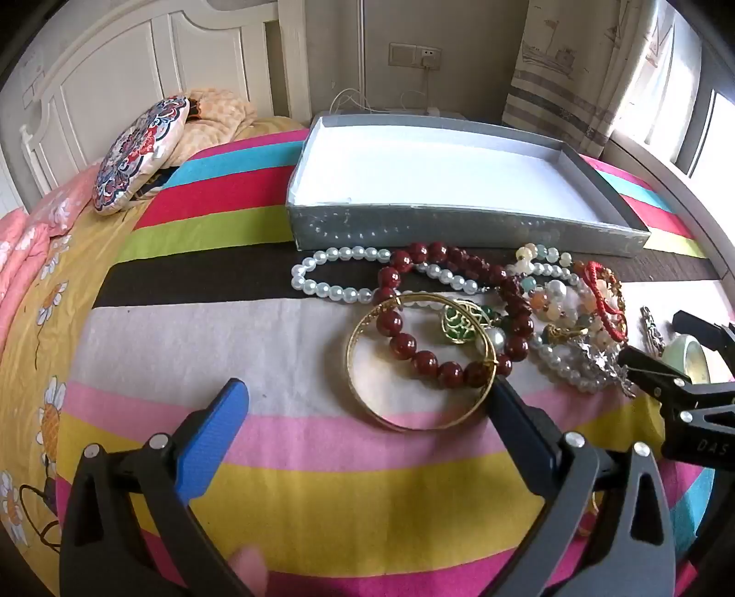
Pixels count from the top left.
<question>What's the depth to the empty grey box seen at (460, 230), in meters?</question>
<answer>0.155 meters</answer>
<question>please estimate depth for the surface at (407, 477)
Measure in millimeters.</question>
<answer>96 millimeters</answer>
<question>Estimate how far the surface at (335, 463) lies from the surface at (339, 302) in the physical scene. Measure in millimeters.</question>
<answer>79 millimeters</answer>
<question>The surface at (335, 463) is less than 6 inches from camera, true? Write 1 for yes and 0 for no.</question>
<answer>1</answer>
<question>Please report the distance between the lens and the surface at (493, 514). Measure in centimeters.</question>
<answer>8.3 centimeters</answer>
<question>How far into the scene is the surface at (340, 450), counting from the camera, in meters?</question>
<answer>0.103 meters</answer>
